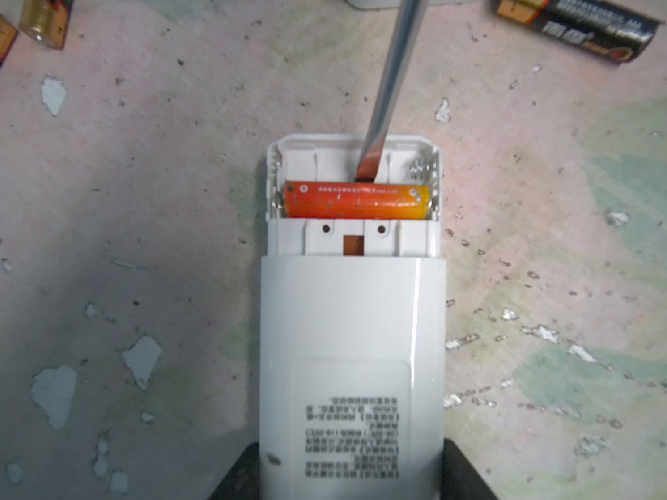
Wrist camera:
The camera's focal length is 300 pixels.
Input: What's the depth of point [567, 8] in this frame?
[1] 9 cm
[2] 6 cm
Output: 1
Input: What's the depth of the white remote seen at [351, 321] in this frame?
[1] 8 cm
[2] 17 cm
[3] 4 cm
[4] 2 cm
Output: 1
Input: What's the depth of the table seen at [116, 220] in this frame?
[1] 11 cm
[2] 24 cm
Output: 1
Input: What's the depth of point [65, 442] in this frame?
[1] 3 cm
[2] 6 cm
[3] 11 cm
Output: 3
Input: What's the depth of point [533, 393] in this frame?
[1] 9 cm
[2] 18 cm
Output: 1
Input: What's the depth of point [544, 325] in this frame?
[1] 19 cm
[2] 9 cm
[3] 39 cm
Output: 2
